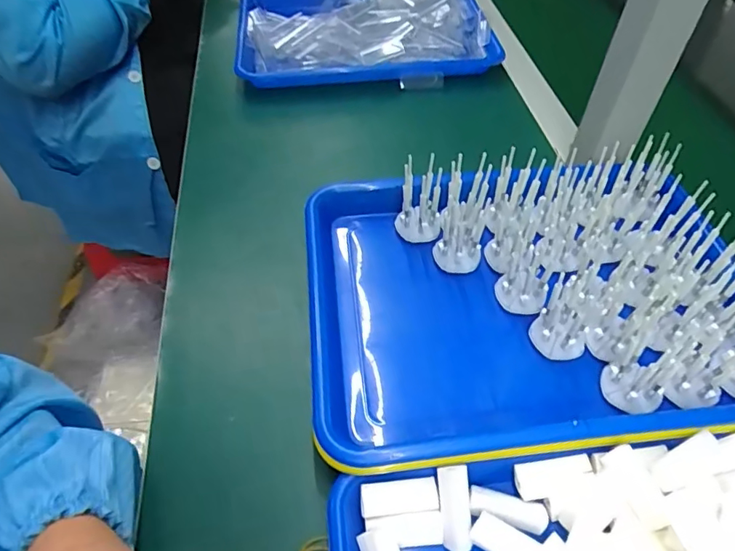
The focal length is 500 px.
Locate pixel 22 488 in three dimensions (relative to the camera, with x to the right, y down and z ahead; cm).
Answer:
(-16.7, 10.3, 24.5)

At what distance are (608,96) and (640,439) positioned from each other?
0.949 feet

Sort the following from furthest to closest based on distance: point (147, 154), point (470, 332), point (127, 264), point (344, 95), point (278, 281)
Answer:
point (127, 264)
point (278, 281)
point (147, 154)
point (344, 95)
point (470, 332)

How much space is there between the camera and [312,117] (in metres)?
0.612

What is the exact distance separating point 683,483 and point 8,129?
3.675 feet

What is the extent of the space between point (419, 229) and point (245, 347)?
76.4 cm

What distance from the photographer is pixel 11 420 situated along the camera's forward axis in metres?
0.310

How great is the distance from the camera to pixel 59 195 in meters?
0.999

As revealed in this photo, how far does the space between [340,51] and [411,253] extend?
337 millimetres

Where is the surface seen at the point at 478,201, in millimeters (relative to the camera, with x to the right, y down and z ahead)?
(89, -59, 402)

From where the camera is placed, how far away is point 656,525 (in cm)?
28.1

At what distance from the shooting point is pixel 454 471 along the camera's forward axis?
302mm

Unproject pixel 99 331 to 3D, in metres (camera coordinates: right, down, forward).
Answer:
(-0.599, 0.125, 1.134)

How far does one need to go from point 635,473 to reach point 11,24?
2.978 feet

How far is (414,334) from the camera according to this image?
38.6cm

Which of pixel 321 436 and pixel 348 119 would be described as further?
pixel 348 119

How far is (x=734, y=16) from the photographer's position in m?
2.154

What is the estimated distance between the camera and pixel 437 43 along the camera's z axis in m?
0.620

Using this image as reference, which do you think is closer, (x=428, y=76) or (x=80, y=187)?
(x=428, y=76)

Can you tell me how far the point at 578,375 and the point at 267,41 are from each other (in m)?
0.550

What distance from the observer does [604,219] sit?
0.407 m

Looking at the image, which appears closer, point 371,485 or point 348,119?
point 371,485

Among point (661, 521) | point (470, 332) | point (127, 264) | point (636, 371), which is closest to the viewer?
point (661, 521)
